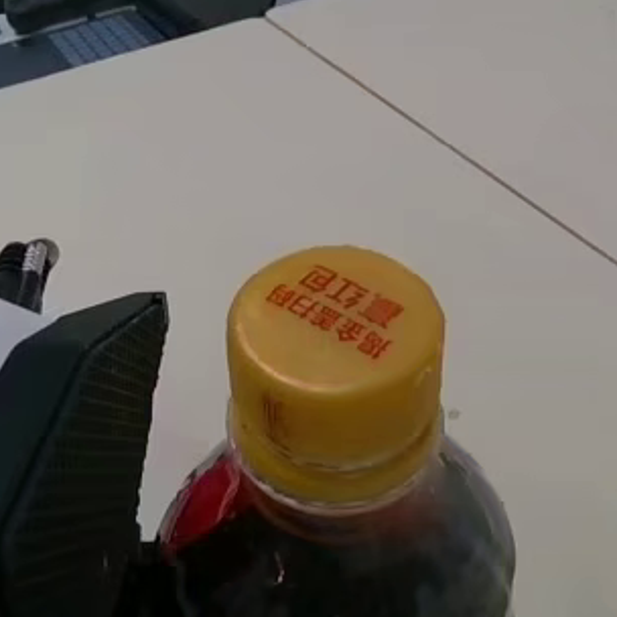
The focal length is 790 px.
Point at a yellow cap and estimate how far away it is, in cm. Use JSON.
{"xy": [335, 327], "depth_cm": 9.3}
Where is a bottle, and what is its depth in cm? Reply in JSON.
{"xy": [335, 546], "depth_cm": 10.8}
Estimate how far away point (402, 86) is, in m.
0.50
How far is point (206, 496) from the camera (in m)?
0.12
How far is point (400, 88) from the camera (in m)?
0.50
